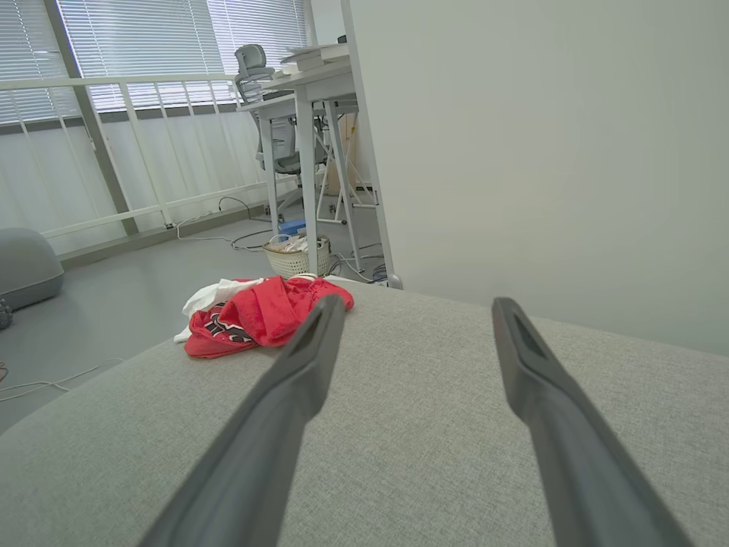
Prompt: How far from the spot at <216, 245> is the spot at <31, 331>? In feet, please. Tell me briefly.
Response: Measured in 3D, the distance from the spot at <31, 331> to the spot at <216, 245> is 3.5 ft.

Prompt: What's the distance to the spot at <393, 81> from the camera position? In feet, please. Tell me briefly.
Response: In this image, the depth of the spot at <393, 81> is roughly 2.3 ft.

Prompt: distance camera the spot at <165, 95>
In feet, please. Tell me briefly.
Response: The spot at <165, 95> appears at a camera distance of 9.1 ft.

